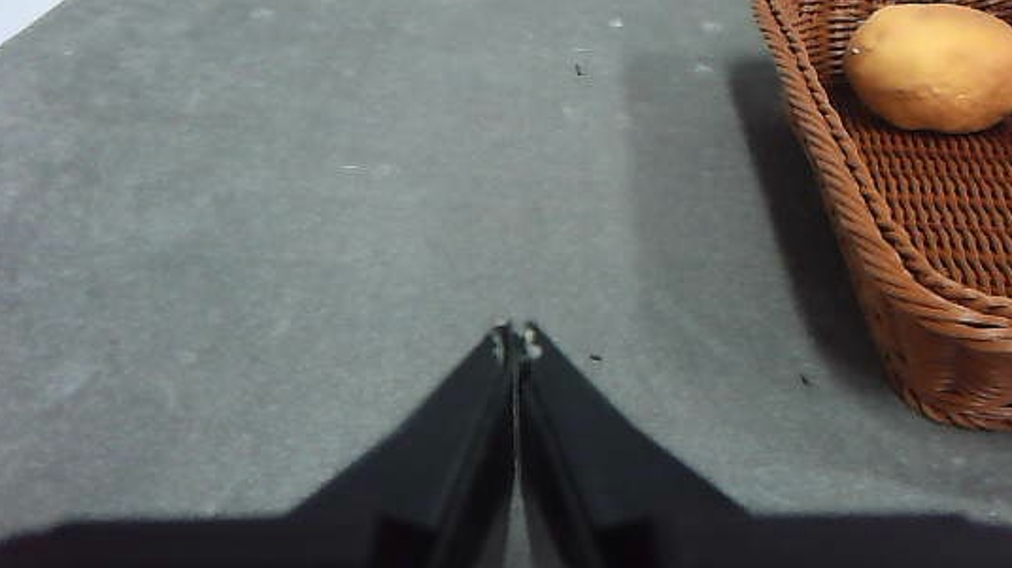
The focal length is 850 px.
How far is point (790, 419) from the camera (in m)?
0.28
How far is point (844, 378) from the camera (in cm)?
29.6
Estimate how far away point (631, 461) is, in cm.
8.8
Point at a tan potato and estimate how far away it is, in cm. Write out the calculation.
Location: (948, 68)
Opposite edges: (941, 4), (941, 131)
Apparent span = 131 − 4 = 127 px
True span ≈ 6.1 cm
Distance from the camera = focal length × true span ÷ apparent span = 850 × 6.1 ÷ 127 = 40.8 cm
